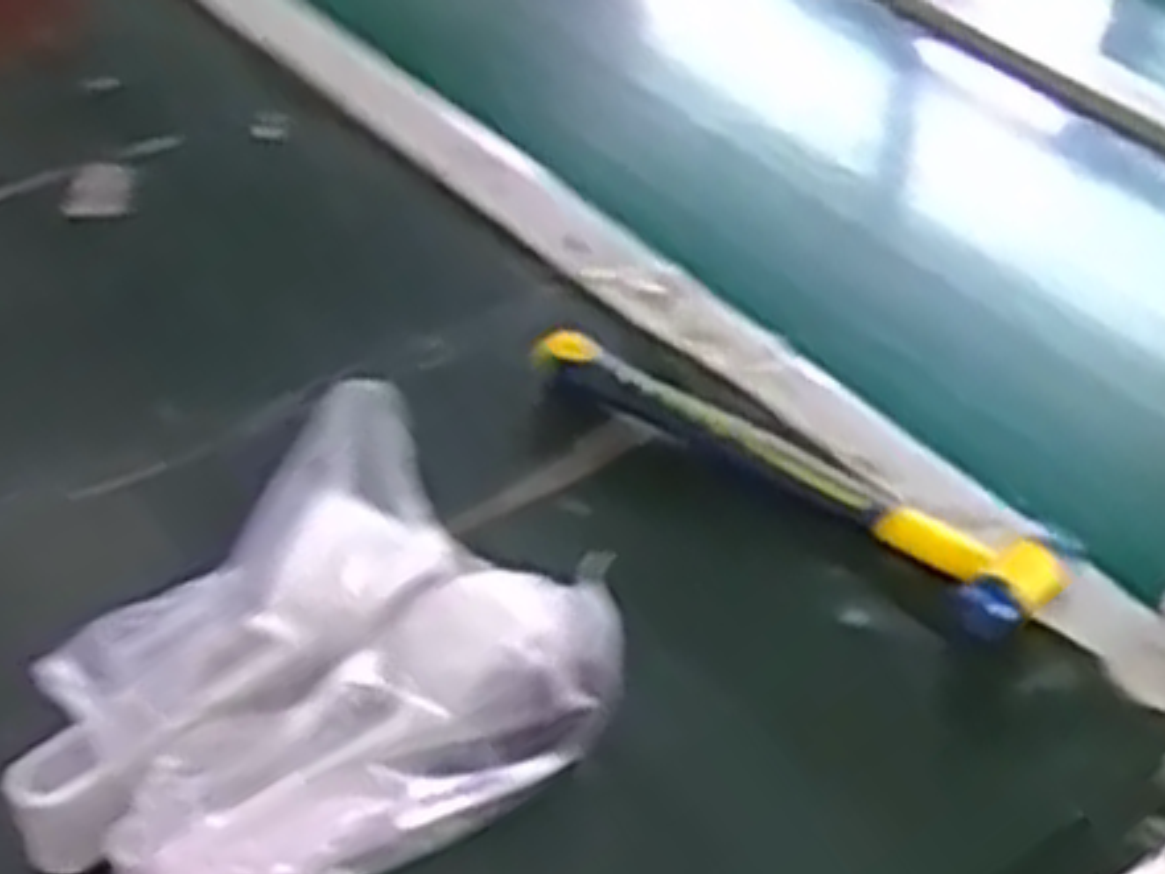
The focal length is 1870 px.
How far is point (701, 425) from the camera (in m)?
0.746
